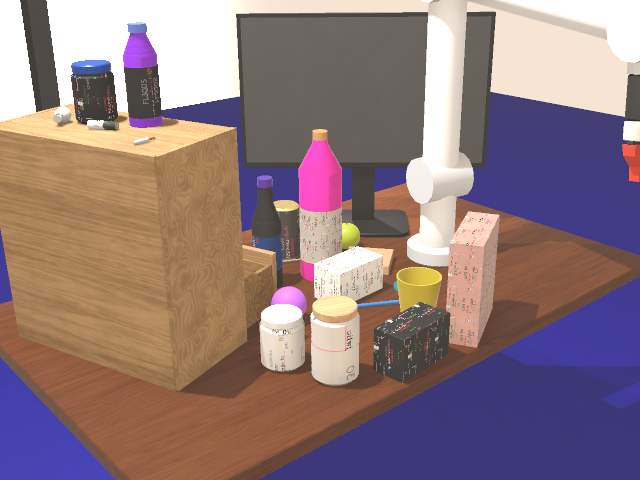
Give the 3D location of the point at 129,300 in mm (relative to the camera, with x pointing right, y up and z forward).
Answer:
(-303, -96, 1268)

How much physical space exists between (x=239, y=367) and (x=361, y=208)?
28.20 inches

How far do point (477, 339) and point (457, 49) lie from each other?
582 mm

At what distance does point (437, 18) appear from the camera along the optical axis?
1562 mm

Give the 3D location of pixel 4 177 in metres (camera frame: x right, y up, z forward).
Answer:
(-0.526, 0.104, 1.328)

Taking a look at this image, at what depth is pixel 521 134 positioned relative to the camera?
215.20 inches

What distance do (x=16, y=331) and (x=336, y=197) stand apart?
661 millimetres

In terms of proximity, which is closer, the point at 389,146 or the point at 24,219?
the point at 24,219

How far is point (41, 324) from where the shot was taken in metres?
1.41

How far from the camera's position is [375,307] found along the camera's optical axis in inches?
61.13

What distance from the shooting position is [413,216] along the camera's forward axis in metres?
2.02

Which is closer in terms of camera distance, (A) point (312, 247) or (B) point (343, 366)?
(B) point (343, 366)

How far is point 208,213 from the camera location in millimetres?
1266

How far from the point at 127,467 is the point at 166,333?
8.75 inches

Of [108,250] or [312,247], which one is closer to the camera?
[108,250]

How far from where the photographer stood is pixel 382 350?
130.9cm

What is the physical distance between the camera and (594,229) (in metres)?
3.81
